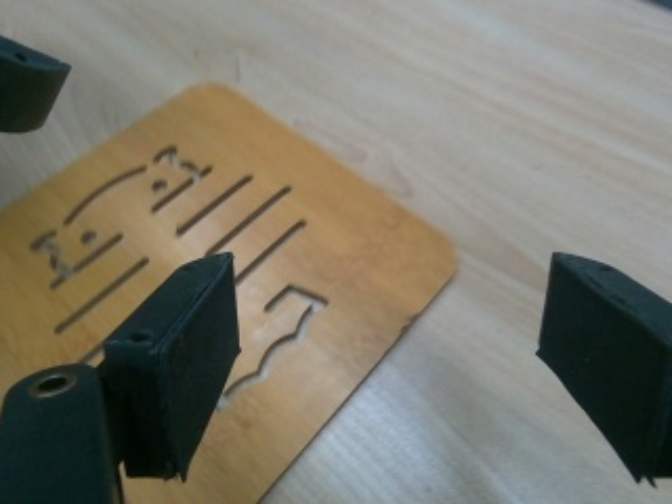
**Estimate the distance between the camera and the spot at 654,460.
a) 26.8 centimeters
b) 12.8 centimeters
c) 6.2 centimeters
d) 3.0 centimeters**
c

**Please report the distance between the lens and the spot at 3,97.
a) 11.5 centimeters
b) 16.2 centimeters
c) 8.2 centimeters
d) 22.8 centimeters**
a

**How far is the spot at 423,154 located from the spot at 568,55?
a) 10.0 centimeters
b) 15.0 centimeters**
a

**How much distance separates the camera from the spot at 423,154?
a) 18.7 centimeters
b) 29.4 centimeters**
a

